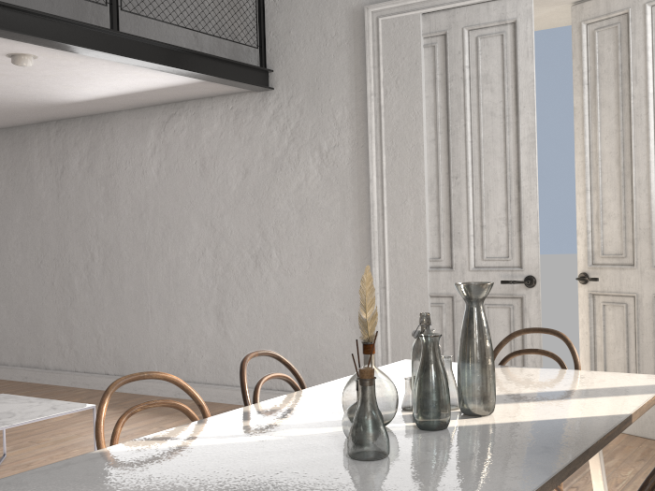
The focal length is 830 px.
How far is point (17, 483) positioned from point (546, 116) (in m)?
46.0

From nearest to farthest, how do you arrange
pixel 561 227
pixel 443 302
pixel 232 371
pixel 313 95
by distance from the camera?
pixel 443 302
pixel 313 95
pixel 232 371
pixel 561 227

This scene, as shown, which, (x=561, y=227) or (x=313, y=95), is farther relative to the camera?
(x=561, y=227)

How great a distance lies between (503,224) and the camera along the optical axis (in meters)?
5.40

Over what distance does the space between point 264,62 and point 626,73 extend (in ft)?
8.64

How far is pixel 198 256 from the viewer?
683 centimetres

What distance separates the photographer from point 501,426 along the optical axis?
2.24 meters

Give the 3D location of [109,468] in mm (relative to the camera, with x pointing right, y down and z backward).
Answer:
(-513, 523, -1962)

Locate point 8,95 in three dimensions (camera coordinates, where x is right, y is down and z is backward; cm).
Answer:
(-243, -114, -642)

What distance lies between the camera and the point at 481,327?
2364mm

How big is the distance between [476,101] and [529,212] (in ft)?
2.72

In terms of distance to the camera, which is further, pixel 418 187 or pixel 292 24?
pixel 292 24

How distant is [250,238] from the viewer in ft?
21.4

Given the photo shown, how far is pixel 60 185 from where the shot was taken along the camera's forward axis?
306 inches

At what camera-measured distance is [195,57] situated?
5698 mm

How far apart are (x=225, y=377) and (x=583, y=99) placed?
11.4 ft

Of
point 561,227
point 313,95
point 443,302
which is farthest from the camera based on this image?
point 561,227

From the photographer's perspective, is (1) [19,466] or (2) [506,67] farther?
(2) [506,67]

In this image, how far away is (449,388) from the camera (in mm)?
2472

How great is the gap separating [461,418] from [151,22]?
5.60 meters

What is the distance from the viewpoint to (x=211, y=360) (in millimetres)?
6777

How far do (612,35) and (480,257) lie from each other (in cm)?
165

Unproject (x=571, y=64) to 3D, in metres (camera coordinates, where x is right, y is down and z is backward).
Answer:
(13.02, -9.64, -44.02)
